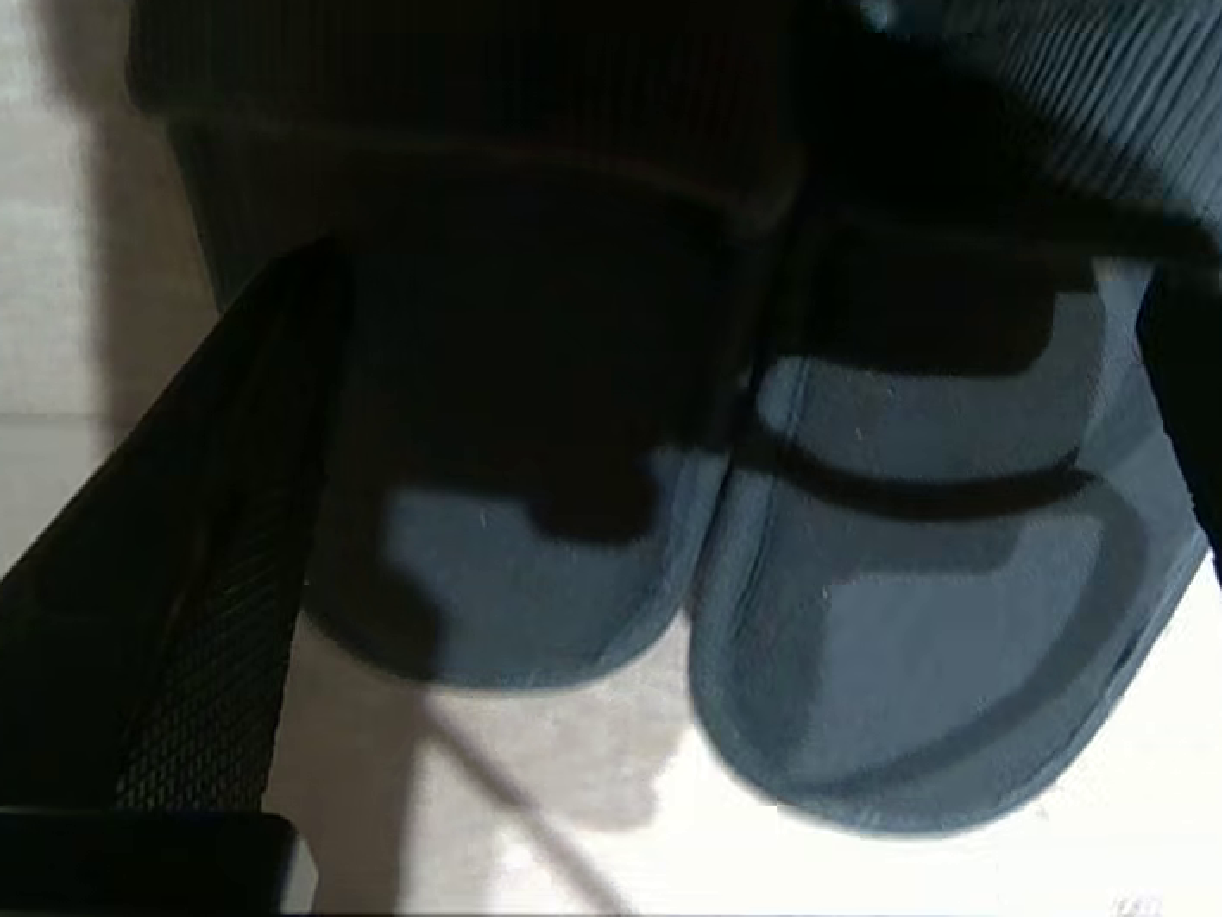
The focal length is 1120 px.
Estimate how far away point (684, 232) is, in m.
0.147
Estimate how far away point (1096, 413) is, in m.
0.161
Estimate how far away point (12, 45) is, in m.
0.151
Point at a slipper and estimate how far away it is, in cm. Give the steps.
Position in the image: (953, 550)
Edges: (734, 469), (1176, 601)
Size in the image = sqrt((1176 - 734)^2 + (601 - 469)^2) = 461 px
True size ≈ 7.7 cm
Depth = focal length * true size / size in the image = 1120 * 7.7 / 461 = 18.7 cm
